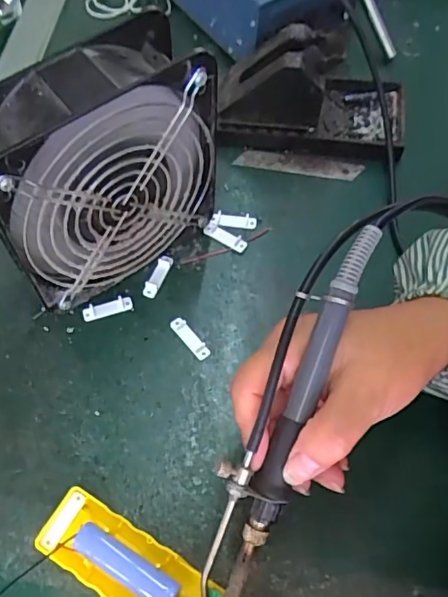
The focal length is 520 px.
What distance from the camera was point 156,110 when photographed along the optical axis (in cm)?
29.4

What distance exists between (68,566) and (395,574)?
0.191 m

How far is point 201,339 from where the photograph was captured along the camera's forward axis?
0.370 m

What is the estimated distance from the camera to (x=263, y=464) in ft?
0.812

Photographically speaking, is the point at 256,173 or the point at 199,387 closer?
the point at 199,387

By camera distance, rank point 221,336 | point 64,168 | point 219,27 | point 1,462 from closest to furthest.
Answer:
point 64,168, point 1,462, point 221,336, point 219,27

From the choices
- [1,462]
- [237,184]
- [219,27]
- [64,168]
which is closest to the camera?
[64,168]

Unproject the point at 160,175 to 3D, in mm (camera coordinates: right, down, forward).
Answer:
(-41, -76, 335)

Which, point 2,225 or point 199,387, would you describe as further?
point 199,387

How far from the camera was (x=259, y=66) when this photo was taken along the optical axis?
0.447 m

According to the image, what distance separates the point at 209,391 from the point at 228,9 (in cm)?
36.2

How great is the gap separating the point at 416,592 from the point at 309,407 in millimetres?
148

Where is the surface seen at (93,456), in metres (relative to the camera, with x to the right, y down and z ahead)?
(-0.086, 0.105, 0.325)

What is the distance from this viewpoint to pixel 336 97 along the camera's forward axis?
49.5cm

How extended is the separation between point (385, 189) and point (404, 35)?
0.178m

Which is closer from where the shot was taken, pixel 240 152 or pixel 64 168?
pixel 64 168

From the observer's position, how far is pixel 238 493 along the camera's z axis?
0.784ft

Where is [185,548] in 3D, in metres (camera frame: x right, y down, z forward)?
(-0.023, 0.153, 0.300)

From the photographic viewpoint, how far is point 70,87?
0.910 feet

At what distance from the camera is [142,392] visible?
349 mm

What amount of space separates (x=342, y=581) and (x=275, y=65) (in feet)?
1.201

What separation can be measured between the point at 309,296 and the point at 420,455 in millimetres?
152

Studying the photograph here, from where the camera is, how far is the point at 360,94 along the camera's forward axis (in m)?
0.491
